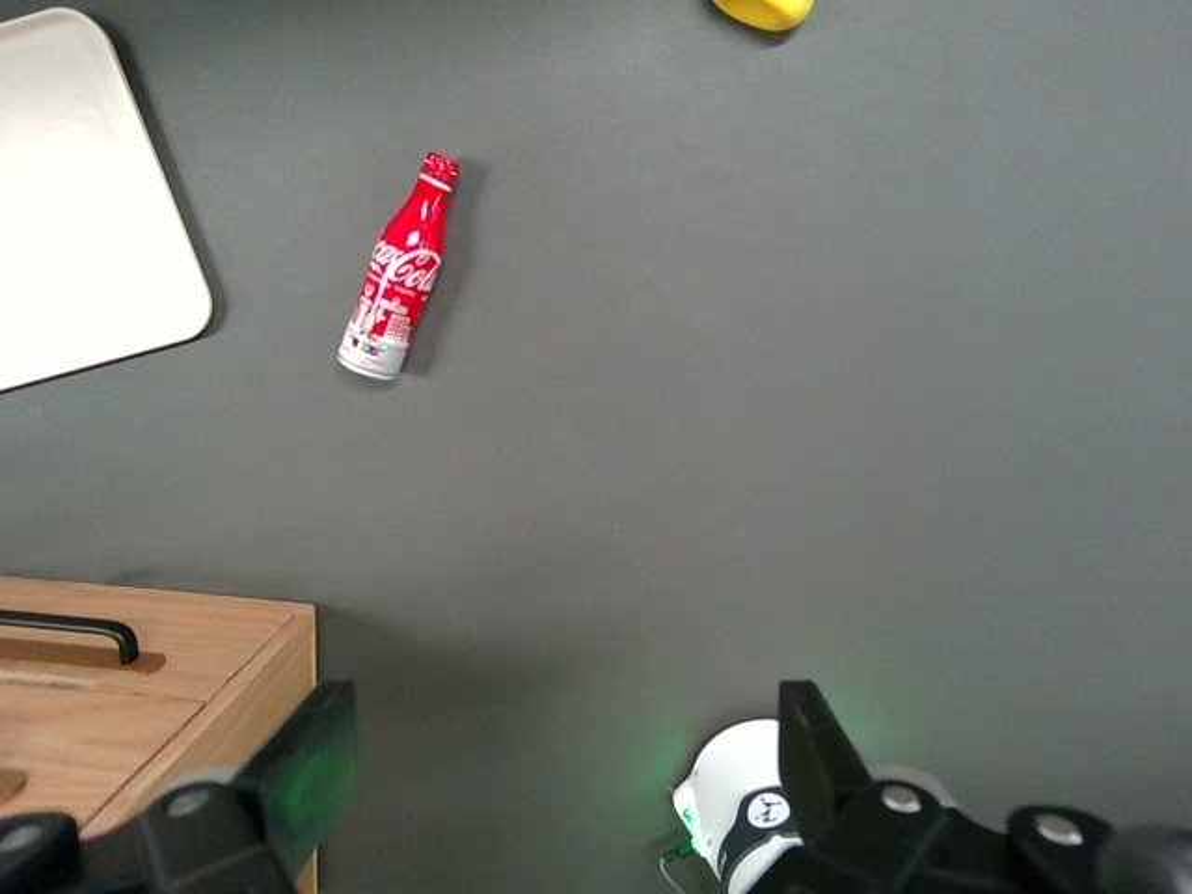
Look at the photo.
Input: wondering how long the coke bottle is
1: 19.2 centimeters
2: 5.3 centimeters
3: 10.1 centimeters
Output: 1
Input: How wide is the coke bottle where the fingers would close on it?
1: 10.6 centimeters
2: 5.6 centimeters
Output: 2
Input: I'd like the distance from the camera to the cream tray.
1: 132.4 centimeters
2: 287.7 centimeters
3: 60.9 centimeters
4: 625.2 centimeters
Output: 3
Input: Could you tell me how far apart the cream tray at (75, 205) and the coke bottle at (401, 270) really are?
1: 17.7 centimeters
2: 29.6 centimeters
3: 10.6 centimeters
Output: 2
